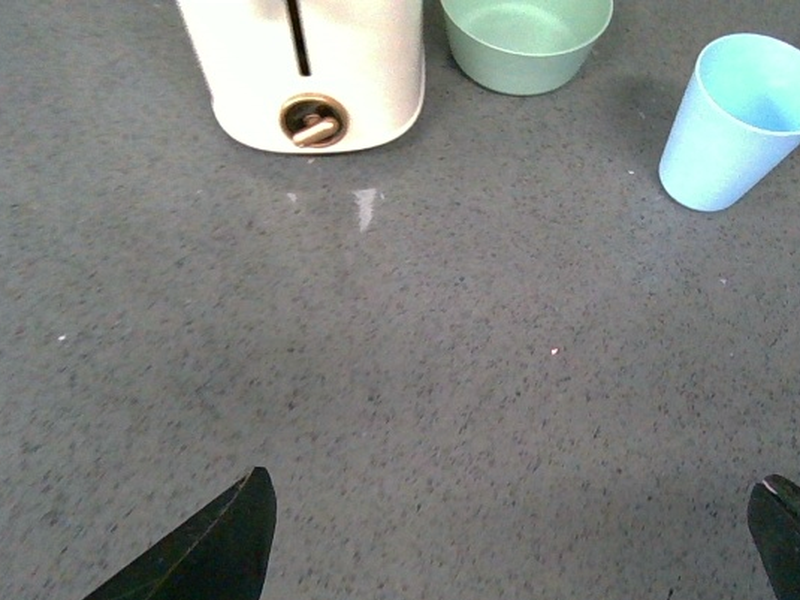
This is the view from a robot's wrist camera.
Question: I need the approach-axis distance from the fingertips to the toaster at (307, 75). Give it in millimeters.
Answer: For the fingertips to be even with the toaster at (307, 75), the arm must advance 275 mm.

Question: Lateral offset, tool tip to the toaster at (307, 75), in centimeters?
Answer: The horizontal offset in the image from the tool tip to the toaster at (307, 75) is 8.7 cm to the left.

